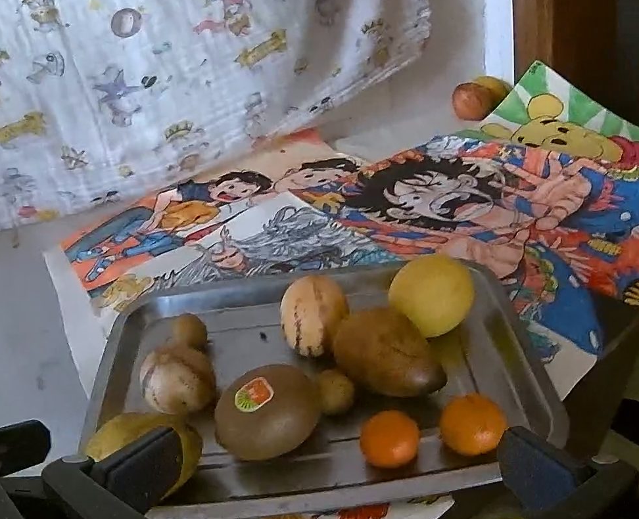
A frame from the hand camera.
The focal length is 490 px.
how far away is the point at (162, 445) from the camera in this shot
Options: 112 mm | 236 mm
112 mm
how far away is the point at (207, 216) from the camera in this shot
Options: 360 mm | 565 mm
565 mm
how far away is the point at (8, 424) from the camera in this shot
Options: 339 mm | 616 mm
616 mm
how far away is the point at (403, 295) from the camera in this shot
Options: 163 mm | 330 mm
330 mm
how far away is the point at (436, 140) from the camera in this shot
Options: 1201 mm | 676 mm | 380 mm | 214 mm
676 mm
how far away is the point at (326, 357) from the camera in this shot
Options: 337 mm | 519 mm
337 mm
